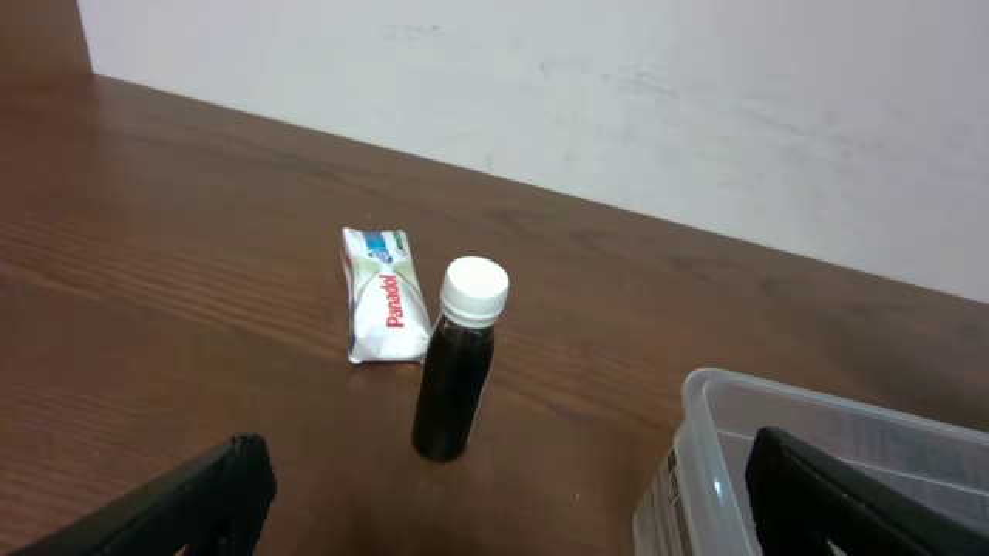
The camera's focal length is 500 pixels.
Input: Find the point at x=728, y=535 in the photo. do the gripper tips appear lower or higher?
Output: Higher.
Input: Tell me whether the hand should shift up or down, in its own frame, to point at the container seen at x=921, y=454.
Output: Down.
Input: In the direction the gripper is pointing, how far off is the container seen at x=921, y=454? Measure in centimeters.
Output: 10.5 centimeters.
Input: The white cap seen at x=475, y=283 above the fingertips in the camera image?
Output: Yes.
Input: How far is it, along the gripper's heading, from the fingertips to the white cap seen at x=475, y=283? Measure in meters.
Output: 0.128 meters.
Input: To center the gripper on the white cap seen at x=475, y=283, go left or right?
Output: Left.
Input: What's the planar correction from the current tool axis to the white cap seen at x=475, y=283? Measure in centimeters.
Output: Left: 1.0 centimeters / down: 2.7 centimeters.
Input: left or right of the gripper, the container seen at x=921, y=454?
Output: Right.
